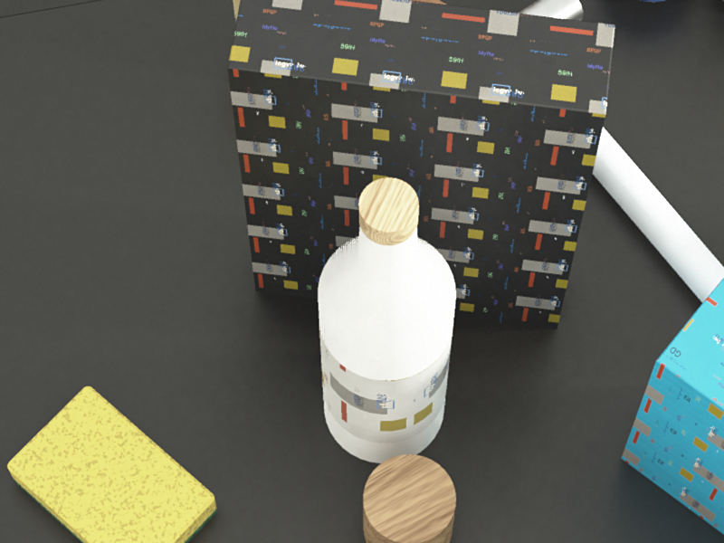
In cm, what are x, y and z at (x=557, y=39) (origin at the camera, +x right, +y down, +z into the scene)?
(10.2, -12.0, 108.7)

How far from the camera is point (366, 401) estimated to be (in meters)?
1.21

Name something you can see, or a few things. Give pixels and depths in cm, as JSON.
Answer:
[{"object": "bottle", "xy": [385, 330], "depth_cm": 112.5}, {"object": "box", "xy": [428, 125], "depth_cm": 110.9}]

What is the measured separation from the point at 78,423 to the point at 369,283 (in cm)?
27.3

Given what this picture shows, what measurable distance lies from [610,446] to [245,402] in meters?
0.23

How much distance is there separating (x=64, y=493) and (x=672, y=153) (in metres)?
0.46

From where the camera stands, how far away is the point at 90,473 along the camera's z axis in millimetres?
1278

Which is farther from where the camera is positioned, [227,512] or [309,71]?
[227,512]

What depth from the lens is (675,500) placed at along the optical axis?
1.30 meters

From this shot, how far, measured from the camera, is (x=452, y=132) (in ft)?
3.65

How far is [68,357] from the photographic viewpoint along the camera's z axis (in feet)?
4.39

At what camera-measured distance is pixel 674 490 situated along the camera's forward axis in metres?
1.29

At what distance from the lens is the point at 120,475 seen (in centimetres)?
127.8

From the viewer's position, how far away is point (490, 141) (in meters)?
1.12

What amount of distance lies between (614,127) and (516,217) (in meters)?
0.23

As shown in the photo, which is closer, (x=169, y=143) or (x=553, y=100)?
(x=553, y=100)

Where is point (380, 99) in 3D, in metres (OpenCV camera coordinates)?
(0.010, -0.090, 1.089)

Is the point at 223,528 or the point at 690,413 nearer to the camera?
the point at 690,413
